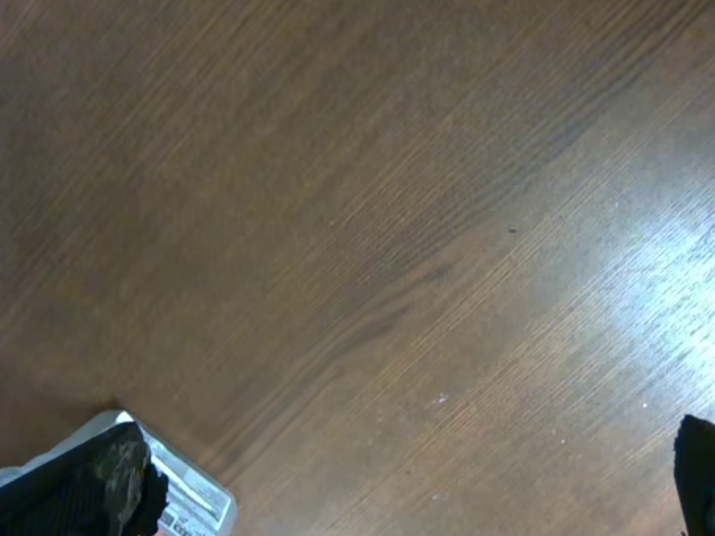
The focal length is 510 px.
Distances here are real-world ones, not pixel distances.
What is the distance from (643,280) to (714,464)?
10.55 inches

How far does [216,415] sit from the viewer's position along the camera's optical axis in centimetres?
34.3

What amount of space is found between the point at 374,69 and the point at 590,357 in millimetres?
225

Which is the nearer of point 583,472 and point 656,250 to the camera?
point 656,250

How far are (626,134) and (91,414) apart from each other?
0.383m

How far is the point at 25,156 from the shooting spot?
319 millimetres

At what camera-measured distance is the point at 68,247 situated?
32.8 cm

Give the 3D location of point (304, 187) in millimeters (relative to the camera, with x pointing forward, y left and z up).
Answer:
(312, 31, 49)

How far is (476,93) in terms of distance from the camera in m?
0.295

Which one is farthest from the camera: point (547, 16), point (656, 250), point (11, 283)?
point (11, 283)

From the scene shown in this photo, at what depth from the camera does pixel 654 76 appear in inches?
11.29

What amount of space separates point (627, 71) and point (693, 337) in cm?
17.3

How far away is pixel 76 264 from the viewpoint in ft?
1.081

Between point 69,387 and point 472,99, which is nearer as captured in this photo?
point 472,99

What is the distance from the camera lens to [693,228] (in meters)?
0.301

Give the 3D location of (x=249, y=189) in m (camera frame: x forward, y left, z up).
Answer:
(0.314, 0.065, 0.048)

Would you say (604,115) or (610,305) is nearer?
(604,115)

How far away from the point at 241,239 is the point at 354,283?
75 millimetres

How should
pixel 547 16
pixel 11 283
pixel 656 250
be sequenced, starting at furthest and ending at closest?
1. pixel 11 283
2. pixel 656 250
3. pixel 547 16

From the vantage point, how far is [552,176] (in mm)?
301

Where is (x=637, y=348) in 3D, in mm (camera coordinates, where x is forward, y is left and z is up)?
(318, -182, -52)

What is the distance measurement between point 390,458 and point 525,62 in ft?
0.868

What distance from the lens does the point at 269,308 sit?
32.7 cm
